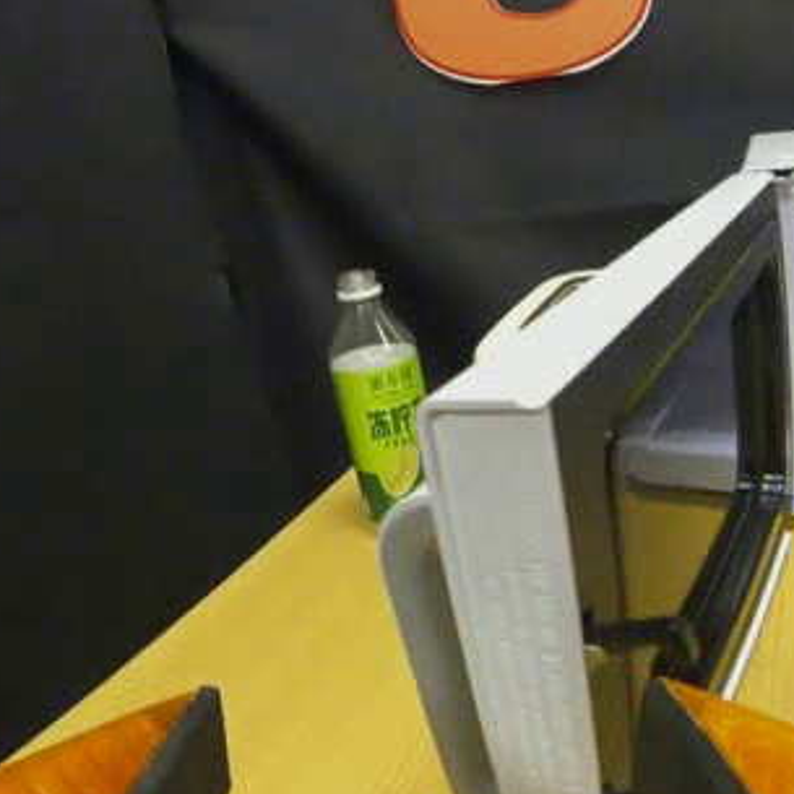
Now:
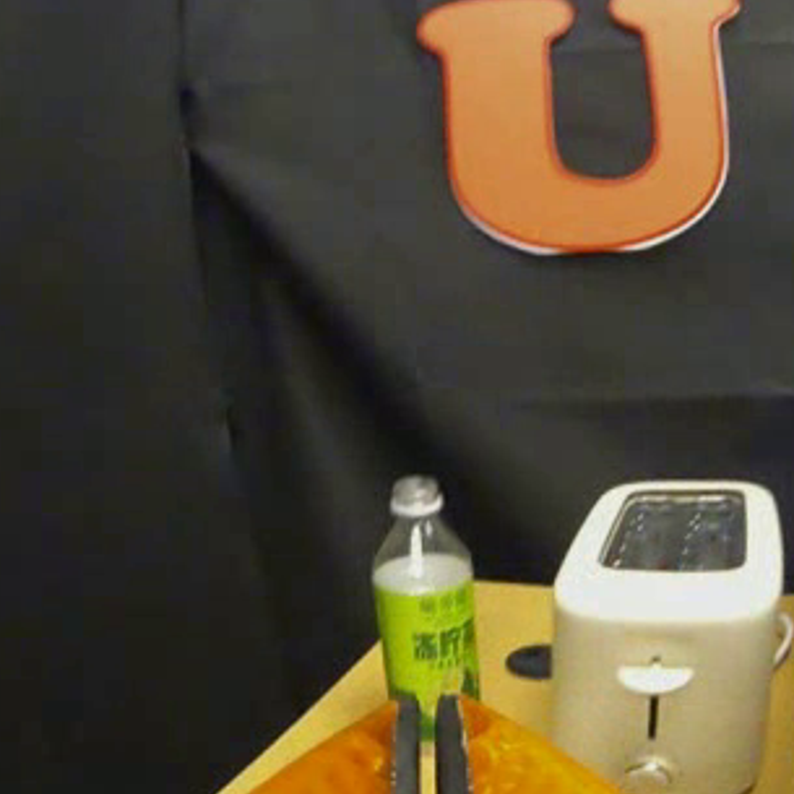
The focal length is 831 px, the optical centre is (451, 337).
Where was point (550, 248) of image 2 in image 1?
[496, 79]
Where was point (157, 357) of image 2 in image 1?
[155, 221]
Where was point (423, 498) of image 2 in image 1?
[364, 285]
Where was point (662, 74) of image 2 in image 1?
out of view
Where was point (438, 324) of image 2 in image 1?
[404, 163]
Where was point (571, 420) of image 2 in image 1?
[531, 235]
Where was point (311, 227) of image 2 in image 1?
[280, 90]
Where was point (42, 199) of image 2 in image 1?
[34, 92]
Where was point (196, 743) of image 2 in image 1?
hidden
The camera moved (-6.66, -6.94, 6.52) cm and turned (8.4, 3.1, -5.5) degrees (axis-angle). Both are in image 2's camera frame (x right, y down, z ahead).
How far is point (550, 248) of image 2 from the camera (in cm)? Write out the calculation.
Same point in image 1: (496, 79)
Lens distortion: too large to triangulate
Estimated depth ~ 74.4 cm
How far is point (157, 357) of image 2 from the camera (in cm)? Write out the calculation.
Same point in image 1: (155, 221)
Lens distortion: too large to triangulate
Estimated depth ~ 74.6 cm
